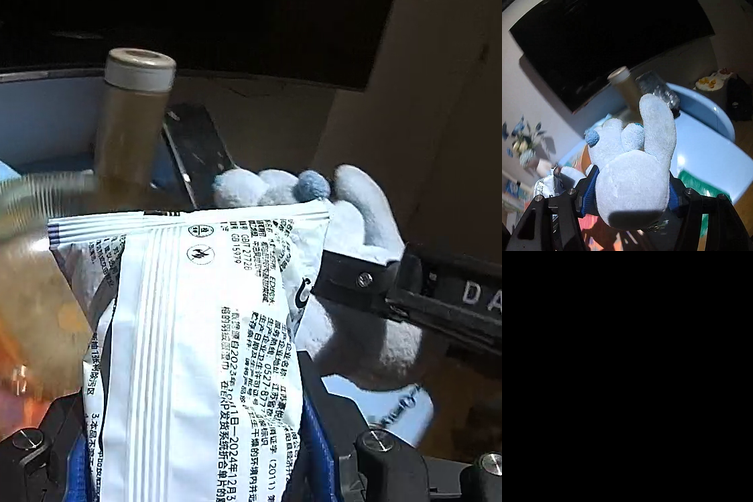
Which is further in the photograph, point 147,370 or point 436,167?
point 436,167

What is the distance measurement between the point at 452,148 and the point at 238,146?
5.832 ft

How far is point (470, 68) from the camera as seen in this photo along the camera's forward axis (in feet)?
6.315

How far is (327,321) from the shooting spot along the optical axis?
0.162 meters

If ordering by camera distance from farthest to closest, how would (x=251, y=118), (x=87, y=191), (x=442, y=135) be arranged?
(x=442, y=135) > (x=251, y=118) > (x=87, y=191)

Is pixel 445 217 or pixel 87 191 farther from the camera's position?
pixel 445 217

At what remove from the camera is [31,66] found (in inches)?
13.93

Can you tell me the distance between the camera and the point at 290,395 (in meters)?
0.095

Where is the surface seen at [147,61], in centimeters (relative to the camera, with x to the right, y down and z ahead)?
(-9.7, -18.6, 36.4)

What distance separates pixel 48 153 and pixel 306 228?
546mm

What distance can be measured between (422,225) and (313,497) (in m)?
2.593

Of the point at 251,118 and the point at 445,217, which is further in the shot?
the point at 445,217

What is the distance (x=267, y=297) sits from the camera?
105 millimetres

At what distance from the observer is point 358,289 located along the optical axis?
0.504 ft

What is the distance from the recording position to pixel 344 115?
1.226m

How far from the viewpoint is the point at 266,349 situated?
0.097 m

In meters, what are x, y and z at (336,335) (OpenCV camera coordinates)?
(0.035, 0.033, 0.160)

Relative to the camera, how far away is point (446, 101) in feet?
6.528

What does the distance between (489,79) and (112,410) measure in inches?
96.68

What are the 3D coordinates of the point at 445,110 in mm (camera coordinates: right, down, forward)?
(1115, -783, 2052)

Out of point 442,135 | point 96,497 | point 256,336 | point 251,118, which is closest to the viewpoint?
point 96,497

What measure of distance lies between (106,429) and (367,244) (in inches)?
5.23

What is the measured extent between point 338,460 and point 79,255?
0.299 ft
